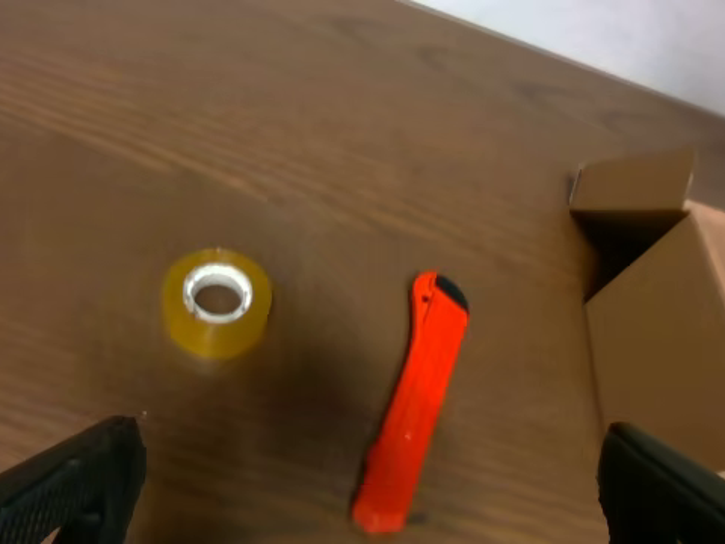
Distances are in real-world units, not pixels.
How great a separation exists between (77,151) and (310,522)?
0.825 feet

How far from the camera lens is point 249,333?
0.250 metres

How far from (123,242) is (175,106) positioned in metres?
0.123

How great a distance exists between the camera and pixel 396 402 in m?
0.250

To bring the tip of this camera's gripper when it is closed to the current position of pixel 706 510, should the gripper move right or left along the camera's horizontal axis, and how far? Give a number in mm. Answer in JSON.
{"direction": "right", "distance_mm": 46}

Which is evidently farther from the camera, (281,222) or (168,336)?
(281,222)

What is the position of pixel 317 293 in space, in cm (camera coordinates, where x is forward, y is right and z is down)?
(28.7, -2.6, 1.3)

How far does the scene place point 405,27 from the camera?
0.492 m

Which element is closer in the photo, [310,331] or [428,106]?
[310,331]

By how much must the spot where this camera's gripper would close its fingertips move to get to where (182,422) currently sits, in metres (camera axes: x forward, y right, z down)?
(0.132, -0.084, 0.035)

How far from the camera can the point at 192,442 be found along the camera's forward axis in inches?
8.79

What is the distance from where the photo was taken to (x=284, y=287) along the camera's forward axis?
0.283 m

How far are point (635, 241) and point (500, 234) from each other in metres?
0.104

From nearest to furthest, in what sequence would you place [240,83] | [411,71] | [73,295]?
[73,295] → [240,83] → [411,71]

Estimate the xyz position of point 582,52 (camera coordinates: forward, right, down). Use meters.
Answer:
(0.539, 0.244, -0.244)

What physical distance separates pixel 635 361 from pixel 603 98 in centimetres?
36.4

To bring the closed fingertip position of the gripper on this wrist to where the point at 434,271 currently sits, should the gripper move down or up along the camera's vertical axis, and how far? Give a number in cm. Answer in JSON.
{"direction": "up", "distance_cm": 3.4}

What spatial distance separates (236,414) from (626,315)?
0.745ft

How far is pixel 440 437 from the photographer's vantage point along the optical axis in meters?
0.256

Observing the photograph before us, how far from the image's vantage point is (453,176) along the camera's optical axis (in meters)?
0.381

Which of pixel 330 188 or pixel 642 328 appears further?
pixel 330 188

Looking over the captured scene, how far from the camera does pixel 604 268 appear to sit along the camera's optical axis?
367 mm

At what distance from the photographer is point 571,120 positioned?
47.9 cm

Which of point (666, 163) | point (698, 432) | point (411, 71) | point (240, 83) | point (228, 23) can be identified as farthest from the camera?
point (411, 71)

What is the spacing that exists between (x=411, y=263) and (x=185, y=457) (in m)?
0.174

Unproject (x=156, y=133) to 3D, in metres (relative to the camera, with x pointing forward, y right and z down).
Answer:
(0.325, -0.136, -0.091)

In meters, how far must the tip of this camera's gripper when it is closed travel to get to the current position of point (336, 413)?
0.159
